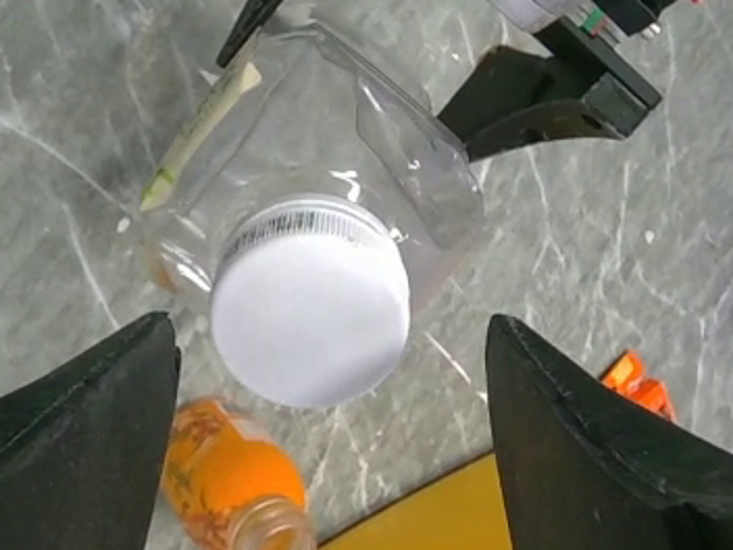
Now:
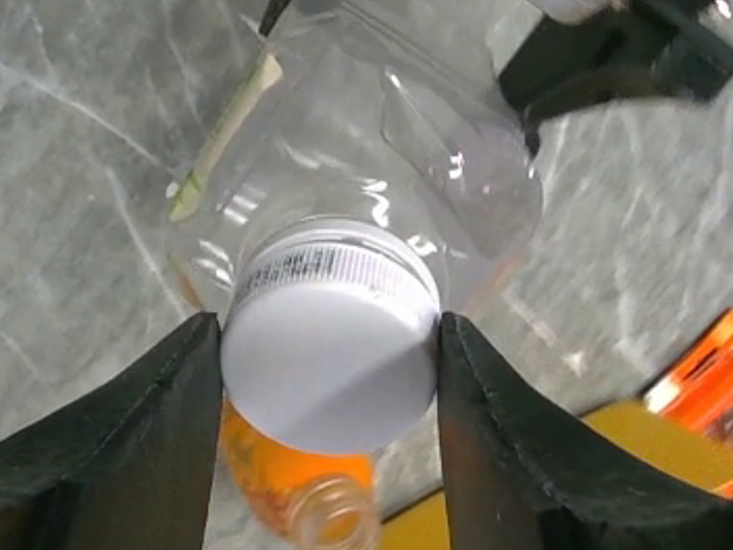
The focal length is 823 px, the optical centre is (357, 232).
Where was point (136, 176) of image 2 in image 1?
[90, 210]
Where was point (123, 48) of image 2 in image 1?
[85, 91]
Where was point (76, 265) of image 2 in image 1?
[26, 294]
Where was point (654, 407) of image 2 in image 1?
hidden
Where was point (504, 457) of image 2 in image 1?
on the gripper
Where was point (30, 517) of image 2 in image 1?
on the gripper
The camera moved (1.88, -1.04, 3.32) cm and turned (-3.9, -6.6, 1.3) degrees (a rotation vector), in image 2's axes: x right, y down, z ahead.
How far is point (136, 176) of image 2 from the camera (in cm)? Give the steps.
In image 1: (90, 210)
Lens distortion: small
Corrected for the turn = (90, 210) rotated by (3.9, 6.6, -1.3) degrees = (190, 160)
Disparity in x = 190 − 136 = 54 px
Pixels from centre = 190 − 357 = -167 px
Depth = (focal length × move right − pixels from centre × move ahead) ÷ disparity = (823 × 1.88 − (-167) × 3.32) ÷ 54 = (1547.24 − (-554.44)) ÷ 54 = 2101.68 ÷ 54 = 38.9 cm
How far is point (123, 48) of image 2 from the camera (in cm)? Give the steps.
In image 1: (85, 91)
Lens distortion: small
Corrected for the turn = (85, 91) rotated by (3.9, 6.6, -1.3) degrees = (180, 43)
Disparity in x = 180 − 123 = 57 px
Pixels from centre = 180 − 357 = -177 px
Depth = (focal length × move right − pixels from centre × move ahead) ÷ disparity = (823 × 1.88 − (-177) × 3.32) ÷ 57 = (1547.24 − (-587.64)) ÷ 57 = 2134.88 ÷ 57 = 37.5 cm
